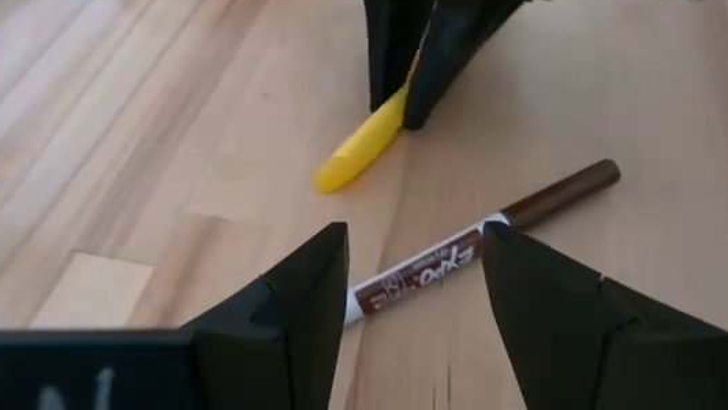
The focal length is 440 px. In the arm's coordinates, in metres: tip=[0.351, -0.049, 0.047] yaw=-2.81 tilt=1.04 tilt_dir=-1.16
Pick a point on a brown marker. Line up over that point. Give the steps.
Brown marker: at (452, 254)
Spot straight below the gripper: (431, 321)
Error right in the image ≈ 0.009 m
Error up in the image ≈ 0.021 m
Image right, in the arm's axes = (cos(yaw), sin(yaw)) = (cos(-2.81), sin(-2.81)) = (-0.946, -0.326)
Image up, in the arm's axes = (-sin(yaw), cos(yaw)) = (0.326, -0.946)
Move = error right × image right + error up × image up = 0.009 × (-0.946, -0.326) + 0.021 × (0.326, -0.946) = (-0.002, -0.023) m
Goal = tip + move = (0.351, -0.049) + (-0.002, -0.023) = (0.349, -0.072) m
Distance to move = √((-0.002)² + (-0.023)²) = 0.023 m
Already lined up (within 0.02 m)? 0.023 ≥ 0.02, so no
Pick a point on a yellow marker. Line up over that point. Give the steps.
Yellow marker: at (358, 152)
Spot straight below the gripper: (431, 321)
Error right in the image ≈ -0.025 m
Error up in the image ≈ 0.070 m
Image right, in the arm's axes = (cos(yaw), sin(yaw)) = (cos(-2.81), sin(-2.81)) = (-0.946, -0.326)
Image up, in the arm's axes = (-sin(yaw), cos(yaw)) = (0.326, -0.946)
Move = error right × image right + error up × image up = -0.025 × (-0.946, -0.326) + 0.070 × (0.326, -0.946) = (0.046, -0.058) m
Goal = tip + move = (0.351, -0.049) + (0.046, -0.058) = (0.397, -0.107) m
Distance to move = √(0.046² + (-0.058)²) = 0.074 m
Already lined up (within 0.02 m)? 0.074 ≥ 0.02, so no
